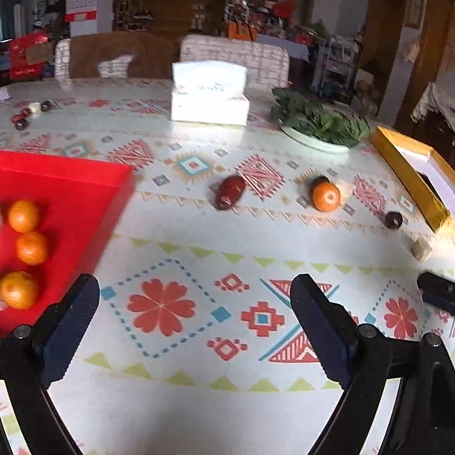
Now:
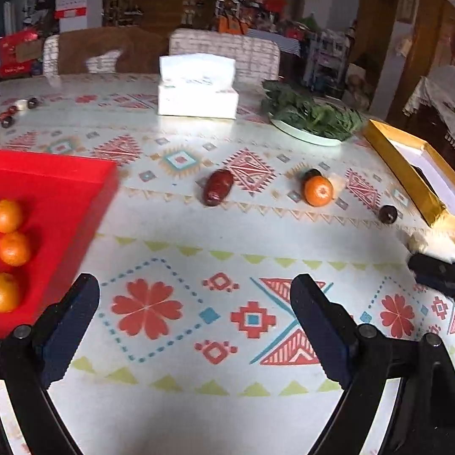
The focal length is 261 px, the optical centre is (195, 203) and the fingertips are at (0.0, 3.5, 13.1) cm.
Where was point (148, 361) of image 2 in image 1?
[162, 357]
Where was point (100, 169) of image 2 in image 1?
[114, 173]
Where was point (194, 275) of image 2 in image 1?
[206, 276]
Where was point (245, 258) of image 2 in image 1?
[256, 260]
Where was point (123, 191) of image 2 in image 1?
[138, 195]
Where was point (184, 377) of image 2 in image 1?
[196, 373]
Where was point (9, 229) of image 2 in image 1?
[27, 229]
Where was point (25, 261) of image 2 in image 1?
[42, 260]
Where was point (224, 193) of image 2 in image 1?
[236, 198]
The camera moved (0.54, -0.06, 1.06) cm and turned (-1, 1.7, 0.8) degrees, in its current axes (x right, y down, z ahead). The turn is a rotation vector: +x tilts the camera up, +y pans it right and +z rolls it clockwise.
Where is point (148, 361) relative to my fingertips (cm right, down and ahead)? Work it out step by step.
Match in image 1: (162, 357)
Lens distortion: too large to triangulate
Depth ≈ 15.7 cm
Right of the camera ≈ -3.3 cm
Down from the camera ≈ 11.1 cm
From the fingertips = (right, down, depth) - fingertips = (-3.3, 11.1, 15.7) - (0.0, 3.5, 13.1) = (-3.3, 7.6, 2.6) cm
Between the fingers? no
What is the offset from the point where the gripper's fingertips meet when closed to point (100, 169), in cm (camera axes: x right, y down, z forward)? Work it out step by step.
Match in image 1: (114, 173)
Lens distortion: small
Without the rotation = (114, 173) rotated by (1, -1.7, -0.8) degrees = (105, 169)
Parallax in x = 105 - 100 = 5 px, too small to triangulate
Depth ≈ 27.5 cm
Right of the camera ≈ -10.6 cm
Down from the camera ≈ -3.9 cm
From the fingertips = (right, down, depth) - fingertips = (-10.6, -3.9, 27.5) - (0.0, 3.5, 13.1) = (-10.6, -7.4, 14.4) cm
Between the fingers? no
